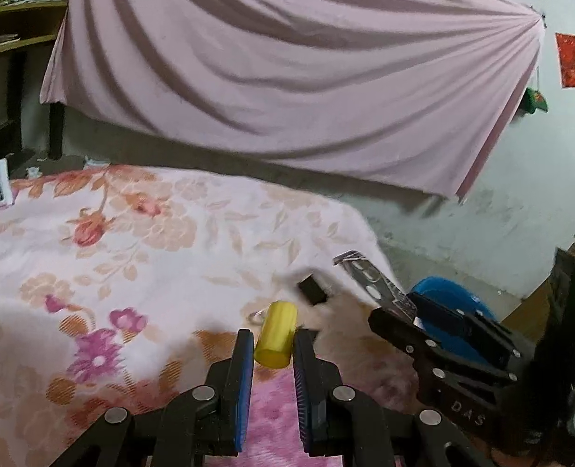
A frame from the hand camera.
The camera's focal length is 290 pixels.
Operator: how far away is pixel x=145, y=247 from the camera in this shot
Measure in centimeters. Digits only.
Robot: 19.4
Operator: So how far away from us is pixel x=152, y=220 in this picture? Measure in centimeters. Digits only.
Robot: 22.1
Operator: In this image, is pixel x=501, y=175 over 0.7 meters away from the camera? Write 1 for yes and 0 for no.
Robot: 1
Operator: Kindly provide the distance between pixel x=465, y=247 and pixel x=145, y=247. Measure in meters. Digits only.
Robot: 1.708
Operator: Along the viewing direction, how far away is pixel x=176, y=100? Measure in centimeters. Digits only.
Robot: 83.7
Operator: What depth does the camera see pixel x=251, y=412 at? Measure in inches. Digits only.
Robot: 4.8
